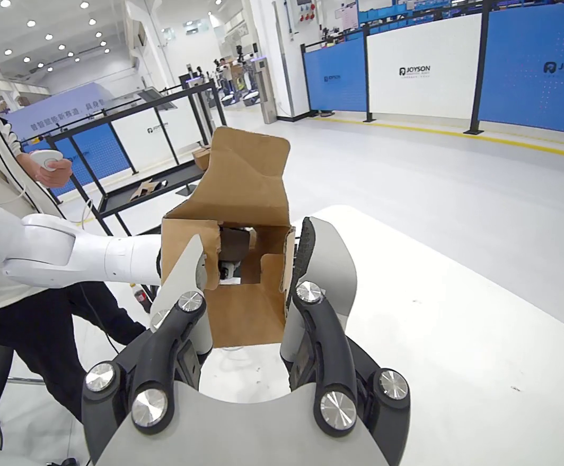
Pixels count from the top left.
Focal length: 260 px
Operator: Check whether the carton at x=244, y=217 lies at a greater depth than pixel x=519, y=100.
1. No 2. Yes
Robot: 1
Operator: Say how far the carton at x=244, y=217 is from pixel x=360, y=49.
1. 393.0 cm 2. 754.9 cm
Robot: 1
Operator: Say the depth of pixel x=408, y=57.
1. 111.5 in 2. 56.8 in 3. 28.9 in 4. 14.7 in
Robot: 1
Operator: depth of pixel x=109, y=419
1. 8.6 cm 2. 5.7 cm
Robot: 2
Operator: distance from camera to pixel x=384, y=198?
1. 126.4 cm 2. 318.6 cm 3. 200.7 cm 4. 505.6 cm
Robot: 3
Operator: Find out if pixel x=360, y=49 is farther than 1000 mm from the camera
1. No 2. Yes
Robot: 2
